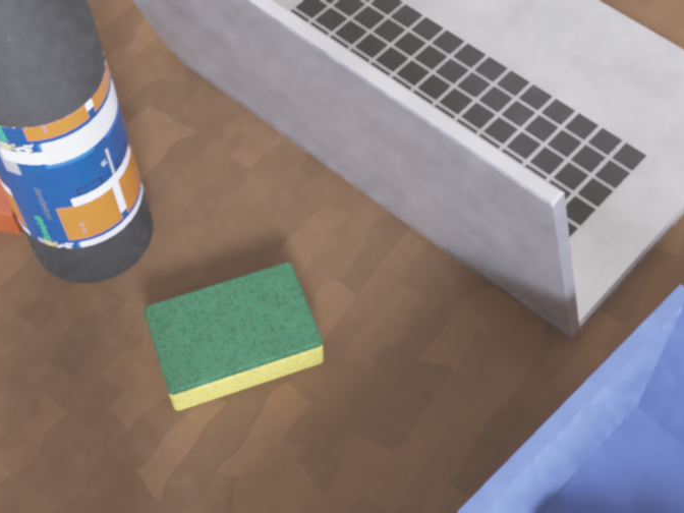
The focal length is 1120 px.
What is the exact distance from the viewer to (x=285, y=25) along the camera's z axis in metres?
0.518

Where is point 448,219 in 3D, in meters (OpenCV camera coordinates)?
(0.059, -0.021, 0.619)

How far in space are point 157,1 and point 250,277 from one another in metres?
0.175

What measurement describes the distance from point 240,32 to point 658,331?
262mm

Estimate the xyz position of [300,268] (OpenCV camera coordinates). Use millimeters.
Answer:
(-26, 7, 696)

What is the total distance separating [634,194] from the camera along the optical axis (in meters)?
0.705

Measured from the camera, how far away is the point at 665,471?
0.615m

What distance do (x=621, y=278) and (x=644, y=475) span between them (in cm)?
12.3

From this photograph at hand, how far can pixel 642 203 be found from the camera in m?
0.702

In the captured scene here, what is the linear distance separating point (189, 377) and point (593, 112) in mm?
322

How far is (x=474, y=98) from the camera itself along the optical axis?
751 mm

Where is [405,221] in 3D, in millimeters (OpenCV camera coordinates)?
(40, -22, 708)

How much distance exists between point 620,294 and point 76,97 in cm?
34.0

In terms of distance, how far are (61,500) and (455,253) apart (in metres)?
0.270

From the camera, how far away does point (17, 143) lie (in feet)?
1.896

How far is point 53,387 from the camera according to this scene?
0.656 meters

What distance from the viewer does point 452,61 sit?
0.768 meters

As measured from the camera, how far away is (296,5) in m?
0.801
